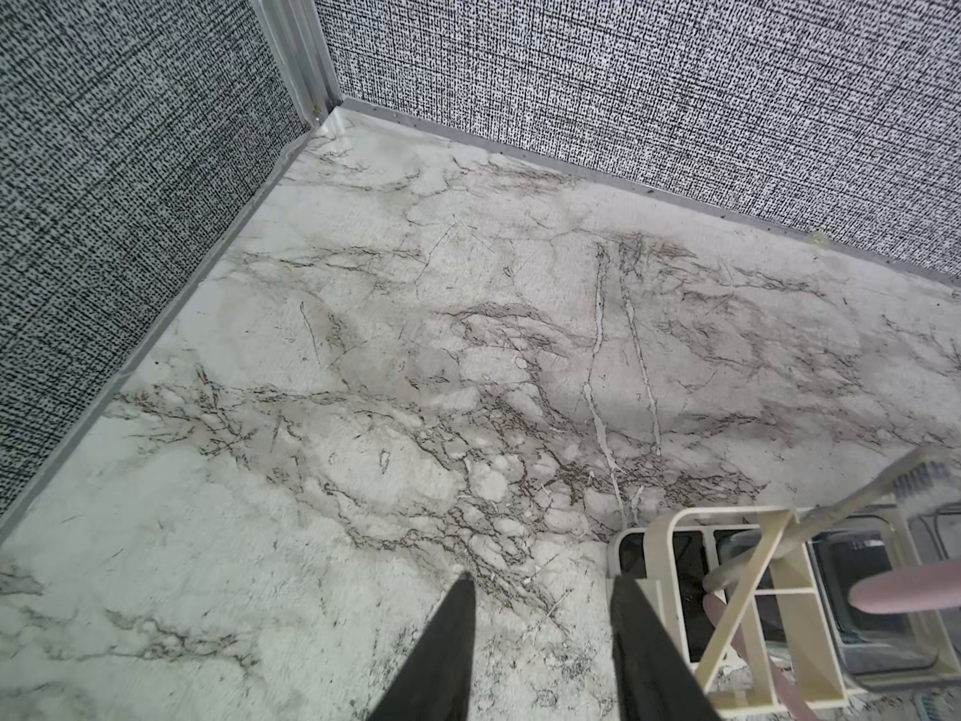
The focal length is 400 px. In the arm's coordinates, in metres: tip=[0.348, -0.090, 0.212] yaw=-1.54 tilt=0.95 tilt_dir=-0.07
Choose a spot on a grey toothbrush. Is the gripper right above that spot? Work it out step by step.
Grey toothbrush: pixel (915, 476)
Going straight down, the gripper lands at: (497, 590)
Gap right in the picture ≈ 0.136 m
Gap up in the picture ≈ 0.035 m
Picture right, in the arm's axes = (cos(yaw), sin(yaw)) = (cos(-1.54), sin(-1.54)) = (0.031, -1.000)
Picture up, in the arm's axes = (-sin(yaw), cos(yaw)) = (1.000, 0.031)
Move = gap right × picture right + gap up × picture up = 0.136 × (0.031, -1.000) + 0.035 × (1.000, 0.031) = (0.039, -0.135) m
Goal = tip + move = (0.348, -0.090) + (0.039, -0.135) = (0.387, -0.225) m
Distance to move = √(0.039² + (-0.135)²) = 0.141 m
Lined up (within 0.02 m)? 0.141 ≥ 0.02, so no
